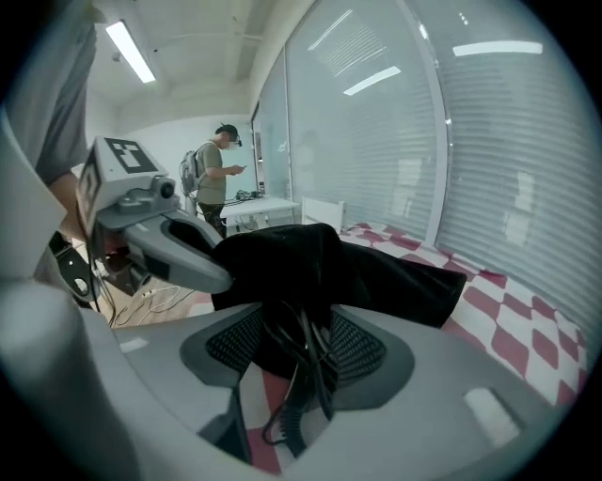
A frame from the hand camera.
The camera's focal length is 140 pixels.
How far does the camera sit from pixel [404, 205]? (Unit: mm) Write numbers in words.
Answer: four hundred twenty-three millimetres
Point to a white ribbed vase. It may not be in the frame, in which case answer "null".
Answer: null
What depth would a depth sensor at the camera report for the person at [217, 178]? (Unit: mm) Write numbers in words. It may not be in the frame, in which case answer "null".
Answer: one thousand one hundred fifty-one millimetres
